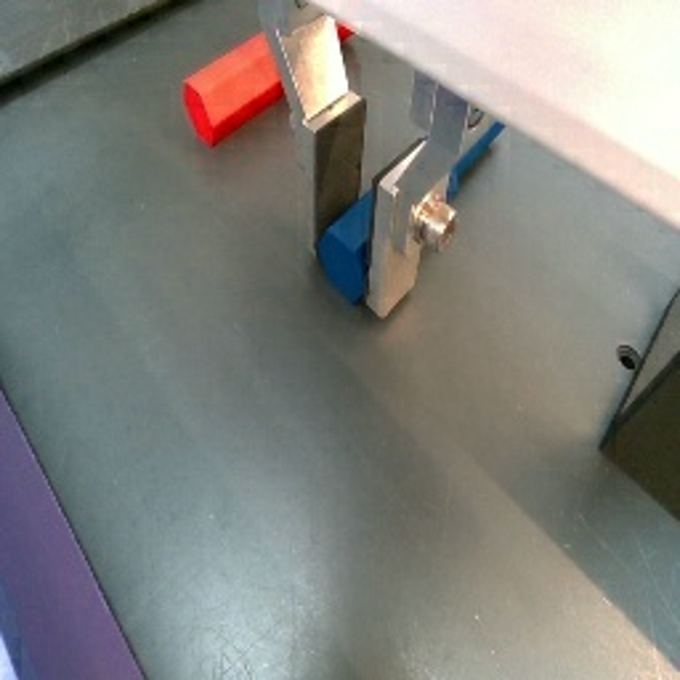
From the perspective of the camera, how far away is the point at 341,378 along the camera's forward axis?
0.446 ft

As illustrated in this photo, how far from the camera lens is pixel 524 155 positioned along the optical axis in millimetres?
186

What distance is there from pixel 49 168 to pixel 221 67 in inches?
3.31

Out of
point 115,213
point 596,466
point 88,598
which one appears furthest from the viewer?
point 115,213

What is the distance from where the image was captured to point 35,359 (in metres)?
0.139

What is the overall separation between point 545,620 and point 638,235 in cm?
12.4

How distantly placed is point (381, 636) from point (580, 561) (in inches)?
2.21

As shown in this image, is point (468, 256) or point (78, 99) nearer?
point (468, 256)

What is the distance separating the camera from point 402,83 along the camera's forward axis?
0.694 feet

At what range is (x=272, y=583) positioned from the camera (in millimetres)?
109

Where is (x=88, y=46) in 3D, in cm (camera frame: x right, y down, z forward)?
(-13.5, -12.4, 23.0)

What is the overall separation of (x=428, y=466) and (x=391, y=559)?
0.077 ft

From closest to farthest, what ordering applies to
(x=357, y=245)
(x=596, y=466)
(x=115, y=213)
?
(x=596, y=466)
(x=357, y=245)
(x=115, y=213)

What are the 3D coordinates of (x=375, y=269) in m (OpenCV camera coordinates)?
(0.015, -0.019, 0.141)

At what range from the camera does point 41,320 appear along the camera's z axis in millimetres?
147

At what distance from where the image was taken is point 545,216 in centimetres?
16.9

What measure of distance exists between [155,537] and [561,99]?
0.119 meters

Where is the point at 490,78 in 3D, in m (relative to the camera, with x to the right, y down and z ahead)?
(0.025, -0.032, 0.067)

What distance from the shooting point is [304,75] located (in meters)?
0.131

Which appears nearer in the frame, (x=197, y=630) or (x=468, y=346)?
(x=197, y=630)

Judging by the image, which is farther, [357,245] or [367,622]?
[357,245]

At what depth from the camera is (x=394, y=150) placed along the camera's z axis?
188 mm

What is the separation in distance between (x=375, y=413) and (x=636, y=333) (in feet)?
0.311
